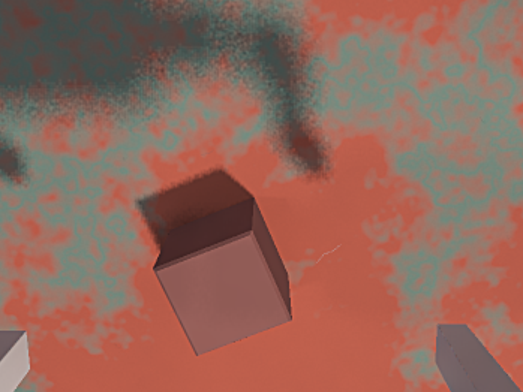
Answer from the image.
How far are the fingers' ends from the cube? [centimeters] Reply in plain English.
The distance separating the cube from the fingertips is 4 centimeters.
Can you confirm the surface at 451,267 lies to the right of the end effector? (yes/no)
Yes
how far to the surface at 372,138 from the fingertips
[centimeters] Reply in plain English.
From the fingertips, the distance to the surface at 372,138 comes to 9 centimeters.
